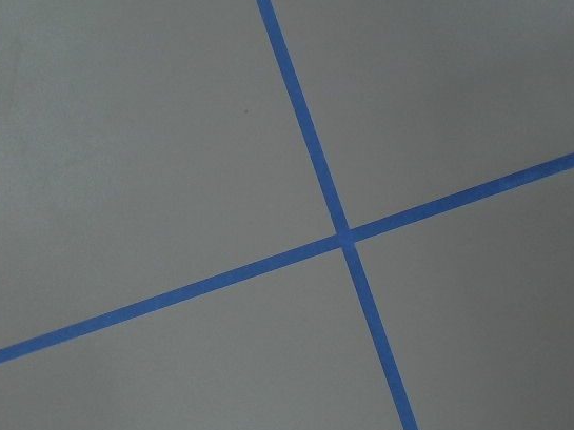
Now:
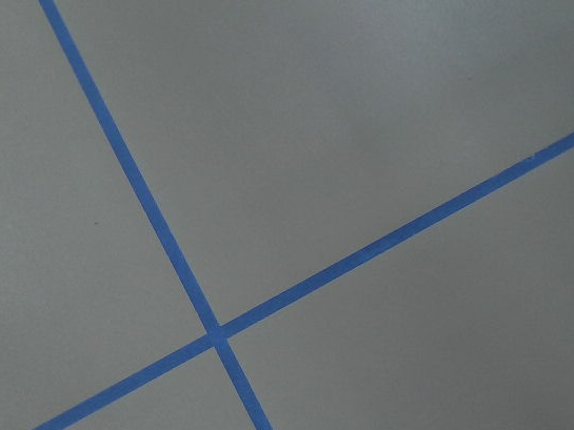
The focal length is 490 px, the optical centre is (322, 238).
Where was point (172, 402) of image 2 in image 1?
[295, 291]
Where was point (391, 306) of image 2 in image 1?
[522, 239]
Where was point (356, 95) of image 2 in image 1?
[527, 13]
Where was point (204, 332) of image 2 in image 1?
[334, 233]
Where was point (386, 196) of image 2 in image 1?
[539, 126]
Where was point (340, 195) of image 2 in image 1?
[491, 117]
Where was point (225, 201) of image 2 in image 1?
[373, 107]
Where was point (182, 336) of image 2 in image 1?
[313, 233]
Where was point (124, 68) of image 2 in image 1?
out of view
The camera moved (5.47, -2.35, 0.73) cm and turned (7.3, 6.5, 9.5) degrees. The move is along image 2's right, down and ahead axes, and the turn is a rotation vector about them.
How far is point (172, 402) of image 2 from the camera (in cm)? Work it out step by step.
Match in image 1: (295, 291)
Lens distortion: small
Without the rotation = (295, 291) rotated by (-7.3, -6.5, -9.5) degrees = (252, 365)
Parallax in x = 252 - 172 = 80 px
Pixels from centre = 252 - 322 = -70 px
Depth = (focal length * move right - pixels from centre * move ahead) / parallax = (490 * 5.47 - (-70) * 0.73) / 80 = (2680.3 - (-51.1)) / 80 = 2731.4 / 80 = 34.1 cm
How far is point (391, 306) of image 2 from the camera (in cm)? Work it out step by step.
Match in image 1: (522, 239)
Lens distortion: small
Without the rotation = (522, 239) rotated by (-7.3, -6.5, -9.5) degrees = (463, 273)
Parallax in x = 463 - 391 = 72 px
Pixels from centre = 463 - 322 = 141 px
Depth = (focal length * move right - pixels from centre * move ahead) / parallax = (490 * 5.47 - 141 * 0.73) / 72 = (2680.3 - 102.93) / 72 = 2577.37 / 72 = 35.8 cm
